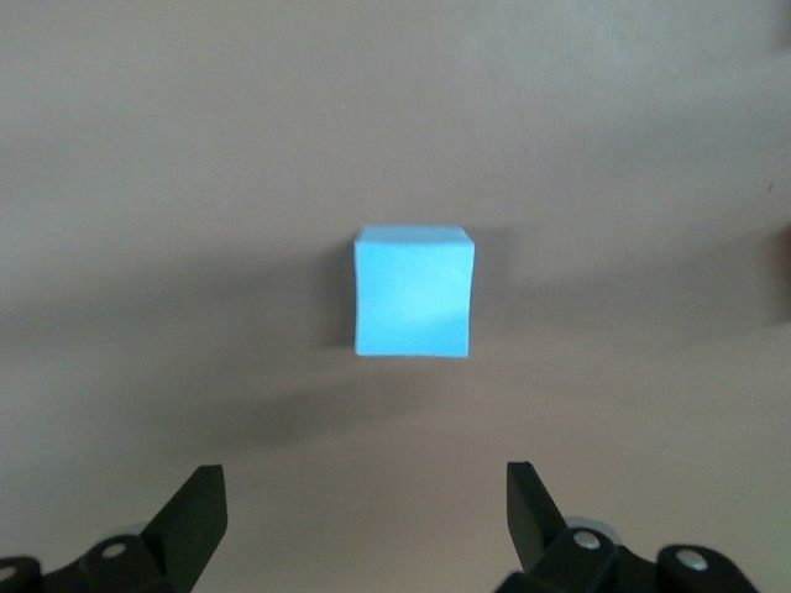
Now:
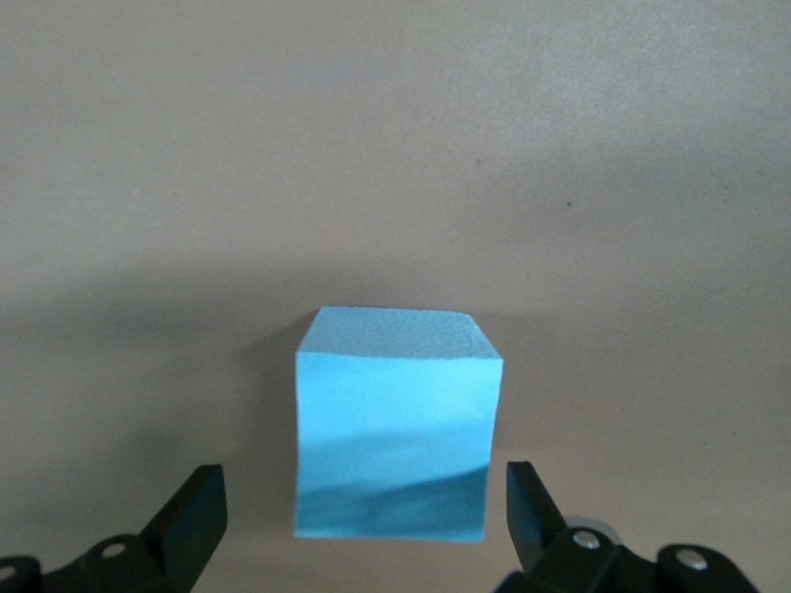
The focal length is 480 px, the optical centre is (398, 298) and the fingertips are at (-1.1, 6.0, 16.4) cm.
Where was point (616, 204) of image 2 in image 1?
[559, 149]
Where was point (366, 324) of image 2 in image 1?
[393, 230]
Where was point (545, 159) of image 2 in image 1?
[508, 121]
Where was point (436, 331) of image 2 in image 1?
[437, 233]
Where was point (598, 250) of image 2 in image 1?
[548, 181]
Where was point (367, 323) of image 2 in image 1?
[394, 230]
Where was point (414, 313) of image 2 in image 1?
[424, 226]
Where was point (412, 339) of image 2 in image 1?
[421, 236]
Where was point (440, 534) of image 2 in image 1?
[440, 348]
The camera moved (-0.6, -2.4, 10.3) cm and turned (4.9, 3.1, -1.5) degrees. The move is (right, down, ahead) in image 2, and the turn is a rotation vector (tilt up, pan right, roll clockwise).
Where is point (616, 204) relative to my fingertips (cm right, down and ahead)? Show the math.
In image 1: (559, 149)
Lens distortion: small
Without the rotation = (559, 149) rotated by (-4.9, -3.1, 1.5) degrees = (531, 199)
Parallax in x = 531 − 616 = -85 px
Pixels from centre = 531 − 398 = 133 px
Depth = (focal length × move right − pixels from centre × move ahead) / parallax = (480 × (-0.6) − 133 × 10.3) / (-85) = (-288 − 1369.9) / (-85) = -1657.9 / (-85) = 19.5 cm
Right of the camera = (x − centre x) × depth / focal length = (616 − 398) × 19.5 / 480 = 8.9 cm
Down from the camera = (y − centre y) × depth / focal length = (204 − 298) × 19.5 / 480 = -3.8 cm
Offset = (right, down, depth) − fingertips = (8.9, -3.8, 19.5) − (-1.1, 6.0, 16.4) = (10.0, -9.8, 3.1) cm
Between the fingers? no
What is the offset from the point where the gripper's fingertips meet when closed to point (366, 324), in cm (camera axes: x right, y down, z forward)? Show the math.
In image 1: (393, 230)
Lens distortion: small
Without the rotation = (393, 230) rotated by (-4.9, -3.1, 1.5) degrees = (368, 271)
Parallax in y = 271 − 324 = -53 px
Pixels from centre = 271 − 298 = -27 px
Depth = (focal length × move down − pixels from centre × move ahead) / parallax = (480 × (-2.4) − (-27) × 10.3) / (-53) = (-1152 − (-278.1)) / (-53) = -873.9 / (-53) = 16.5 cm
Right of the camera = (x − centre x) × depth / focal length = (366 − 398) × 16.5 / 480 = -1.1 cm
Down from the camera = (y − centre y) × depth / focal length = (324 − 298) × 16.5 / 480 = 0.9 cm
Offset = (right, down, depth) − fingertips = (-1.1, 0.9, 16.5) − (-1.1, 6.0, 16.4) = (0.0, -5.1, 0.1) cm
Between the fingers? no
